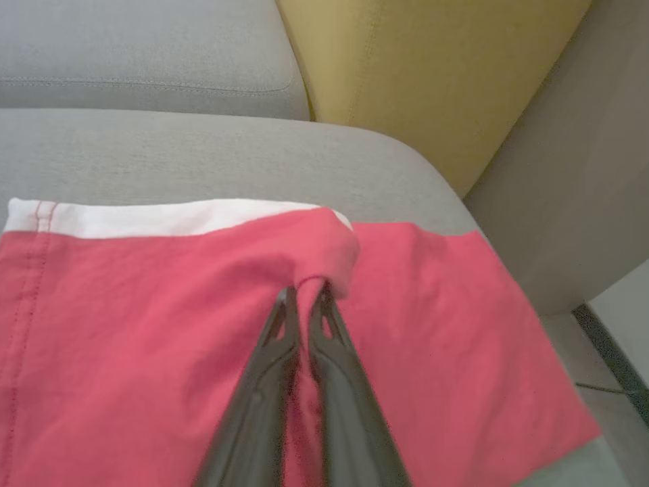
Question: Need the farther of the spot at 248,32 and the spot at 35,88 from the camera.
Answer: The spot at 248,32.

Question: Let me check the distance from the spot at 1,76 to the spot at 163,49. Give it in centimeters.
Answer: 20.8 centimetres.

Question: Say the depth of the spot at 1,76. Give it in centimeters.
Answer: 39.6 centimetres.

